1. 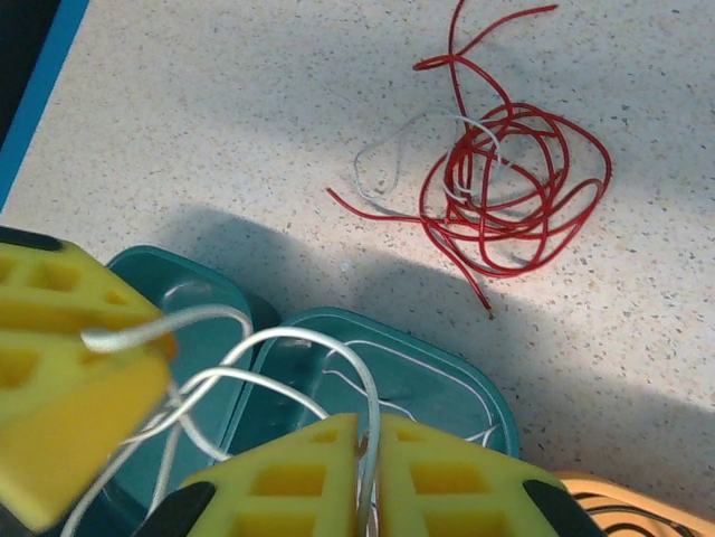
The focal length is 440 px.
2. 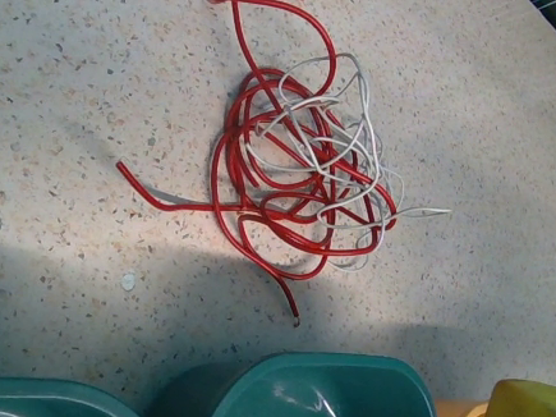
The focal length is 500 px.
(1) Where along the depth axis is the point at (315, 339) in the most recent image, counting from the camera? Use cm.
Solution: 31.1
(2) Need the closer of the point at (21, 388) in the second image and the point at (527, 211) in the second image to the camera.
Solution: point at (21, 388) in the second image
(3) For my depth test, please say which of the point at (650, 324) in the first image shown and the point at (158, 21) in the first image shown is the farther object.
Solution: point at (158, 21) in the first image shown
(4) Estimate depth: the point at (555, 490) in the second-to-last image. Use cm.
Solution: 6.1
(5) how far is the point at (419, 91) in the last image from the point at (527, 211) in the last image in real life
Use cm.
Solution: 22.0
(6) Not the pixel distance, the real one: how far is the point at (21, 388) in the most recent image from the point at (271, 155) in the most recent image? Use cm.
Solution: 20.5
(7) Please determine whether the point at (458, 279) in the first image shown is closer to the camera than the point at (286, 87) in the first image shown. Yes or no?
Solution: yes
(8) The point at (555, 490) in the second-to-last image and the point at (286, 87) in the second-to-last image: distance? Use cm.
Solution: 39.6
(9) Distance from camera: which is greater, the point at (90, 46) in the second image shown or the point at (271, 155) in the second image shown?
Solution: point at (271, 155) in the second image shown
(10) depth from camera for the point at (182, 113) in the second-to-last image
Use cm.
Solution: 43.5
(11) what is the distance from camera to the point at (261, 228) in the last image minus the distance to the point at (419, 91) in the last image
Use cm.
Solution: -14.6
